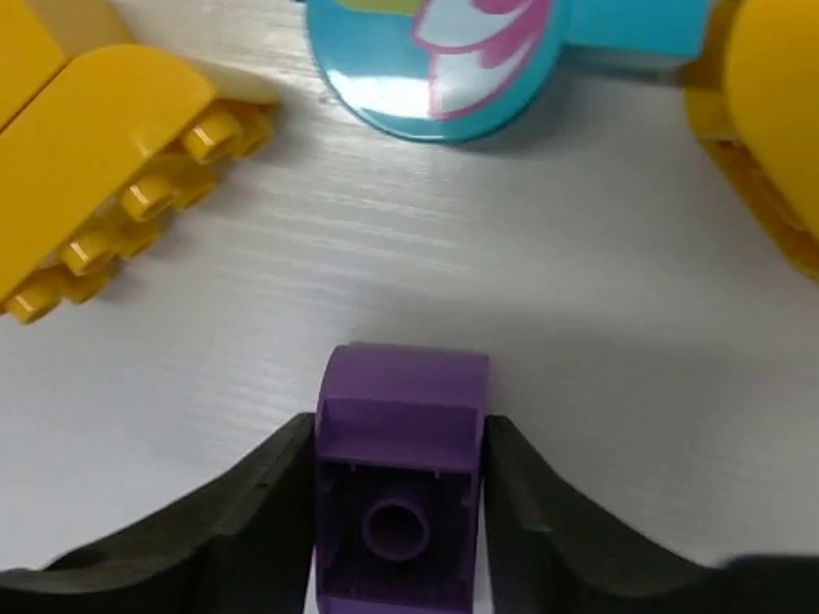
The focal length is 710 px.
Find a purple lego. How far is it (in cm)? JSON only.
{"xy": [403, 410], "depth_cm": 12.7}
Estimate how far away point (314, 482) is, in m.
0.132
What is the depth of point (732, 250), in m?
0.135
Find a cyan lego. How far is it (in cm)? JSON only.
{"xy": [443, 13], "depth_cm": 10.2}
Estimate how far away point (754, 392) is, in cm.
14.1
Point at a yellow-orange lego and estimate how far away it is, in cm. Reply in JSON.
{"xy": [77, 134], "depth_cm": 11.4}
